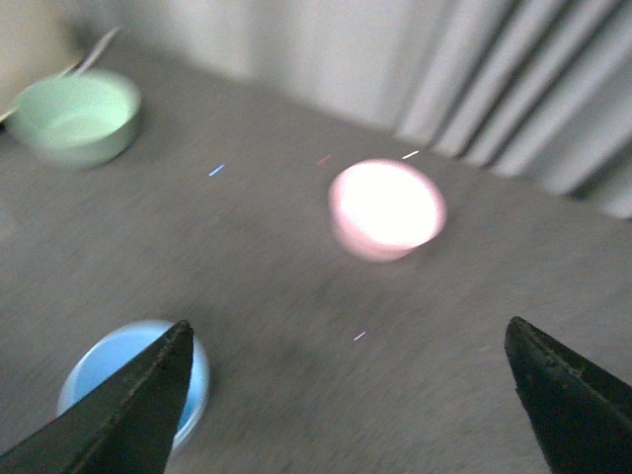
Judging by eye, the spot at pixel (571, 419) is 3 inches from the camera.
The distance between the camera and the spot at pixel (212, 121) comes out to 20 inches.
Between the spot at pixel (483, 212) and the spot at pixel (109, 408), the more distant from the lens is the spot at pixel (483, 212).
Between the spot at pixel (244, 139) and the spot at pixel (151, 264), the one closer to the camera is the spot at pixel (151, 264).
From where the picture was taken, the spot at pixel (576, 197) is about 23 inches away.
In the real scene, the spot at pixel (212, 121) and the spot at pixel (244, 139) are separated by 2 inches, point to point.
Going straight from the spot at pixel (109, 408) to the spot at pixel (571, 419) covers 3 inches.
